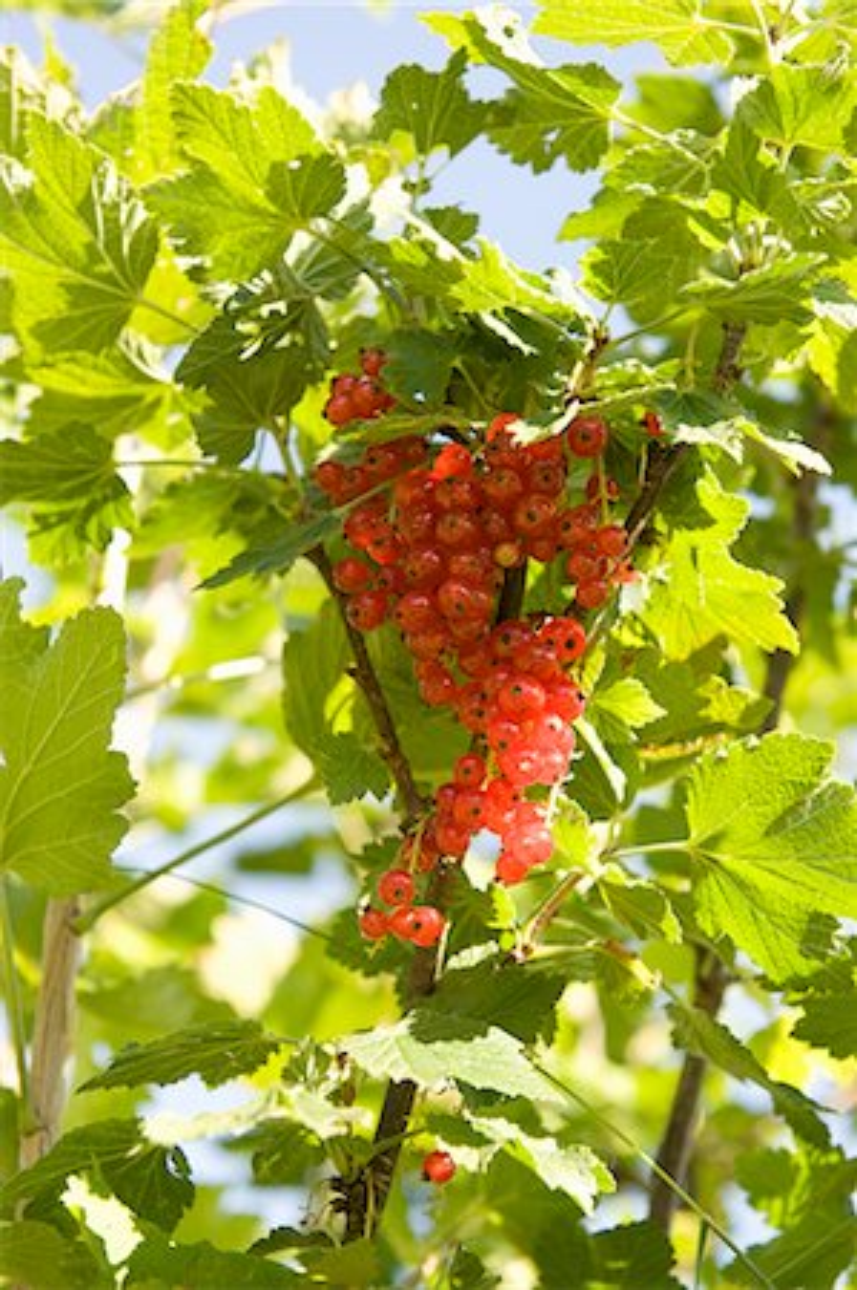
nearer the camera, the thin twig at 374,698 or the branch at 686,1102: the thin twig
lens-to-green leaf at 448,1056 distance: 60.7 cm
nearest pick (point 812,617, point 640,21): point 640,21
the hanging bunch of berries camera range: 65.6 cm
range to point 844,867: 66.2 cm
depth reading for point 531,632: 65.6 cm
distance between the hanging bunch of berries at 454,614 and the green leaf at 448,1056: 10.1 cm
